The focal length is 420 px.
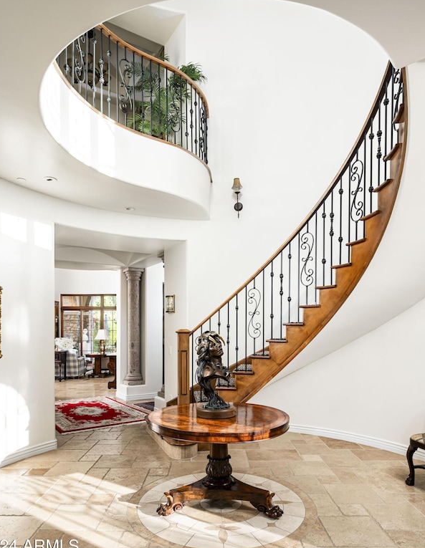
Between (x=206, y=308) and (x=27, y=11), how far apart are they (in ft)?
15.2

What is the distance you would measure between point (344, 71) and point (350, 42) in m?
0.37

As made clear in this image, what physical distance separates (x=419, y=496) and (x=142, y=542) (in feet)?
7.61

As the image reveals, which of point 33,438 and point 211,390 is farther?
point 33,438

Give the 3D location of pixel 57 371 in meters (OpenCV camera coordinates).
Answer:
(-4.26, 2.68, 11.54)

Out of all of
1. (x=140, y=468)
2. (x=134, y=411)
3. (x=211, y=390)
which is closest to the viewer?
(x=211, y=390)

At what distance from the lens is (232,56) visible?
6.59 metres

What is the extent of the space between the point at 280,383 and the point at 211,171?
3278 mm

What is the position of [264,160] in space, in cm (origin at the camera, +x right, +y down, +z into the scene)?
(78, -172, 638)

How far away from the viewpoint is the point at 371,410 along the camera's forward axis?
492cm

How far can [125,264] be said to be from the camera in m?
8.49

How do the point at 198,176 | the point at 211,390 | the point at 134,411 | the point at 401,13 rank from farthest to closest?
the point at 134,411, the point at 198,176, the point at 211,390, the point at 401,13

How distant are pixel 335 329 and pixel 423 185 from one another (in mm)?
1924

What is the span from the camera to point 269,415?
3.43 meters

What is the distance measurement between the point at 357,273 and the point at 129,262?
5.32 meters

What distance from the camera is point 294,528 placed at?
3.00 m

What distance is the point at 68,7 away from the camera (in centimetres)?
204

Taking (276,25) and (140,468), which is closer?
(140,468)

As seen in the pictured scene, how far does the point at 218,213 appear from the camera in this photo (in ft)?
20.9

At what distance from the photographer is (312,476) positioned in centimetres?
401

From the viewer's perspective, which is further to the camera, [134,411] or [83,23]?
[134,411]

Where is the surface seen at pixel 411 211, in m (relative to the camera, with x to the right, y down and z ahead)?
(1.60, -0.50, 3.40)

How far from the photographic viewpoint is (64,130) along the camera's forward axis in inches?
144
